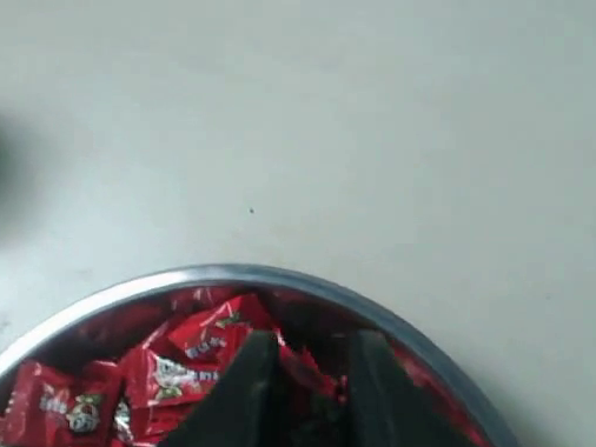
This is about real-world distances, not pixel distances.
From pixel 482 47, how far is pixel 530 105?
42mm

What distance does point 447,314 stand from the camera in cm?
23.9

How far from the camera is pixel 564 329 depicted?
0.229 meters

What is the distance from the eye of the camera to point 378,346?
0.107 meters

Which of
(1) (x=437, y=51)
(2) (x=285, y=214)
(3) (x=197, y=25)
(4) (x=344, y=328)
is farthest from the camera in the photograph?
(3) (x=197, y=25)

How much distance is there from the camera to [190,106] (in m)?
0.308

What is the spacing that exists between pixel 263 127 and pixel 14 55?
161mm

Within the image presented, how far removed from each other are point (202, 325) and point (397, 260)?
3.46 inches

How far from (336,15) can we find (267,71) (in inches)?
1.98

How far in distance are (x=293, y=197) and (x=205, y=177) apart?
0.153 ft

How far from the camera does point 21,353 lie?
0.222 m

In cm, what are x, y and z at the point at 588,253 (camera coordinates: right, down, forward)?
(12.1, 1.3, 24.1)

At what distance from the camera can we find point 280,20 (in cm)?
32.3

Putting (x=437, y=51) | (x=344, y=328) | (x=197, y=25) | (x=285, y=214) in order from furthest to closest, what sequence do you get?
(x=197, y=25)
(x=437, y=51)
(x=285, y=214)
(x=344, y=328)

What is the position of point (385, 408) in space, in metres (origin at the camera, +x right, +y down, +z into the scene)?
(0.013, 0.027, 0.085)

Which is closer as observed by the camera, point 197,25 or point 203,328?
point 203,328

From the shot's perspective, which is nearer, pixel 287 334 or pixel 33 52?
pixel 287 334

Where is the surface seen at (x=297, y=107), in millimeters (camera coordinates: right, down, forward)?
(0, -59, 296)

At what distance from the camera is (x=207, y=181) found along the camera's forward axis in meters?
0.286

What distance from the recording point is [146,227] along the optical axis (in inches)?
11.04

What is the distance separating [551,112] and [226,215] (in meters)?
0.161

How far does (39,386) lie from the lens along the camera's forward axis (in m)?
0.221

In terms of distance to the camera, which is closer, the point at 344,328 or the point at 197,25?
the point at 344,328
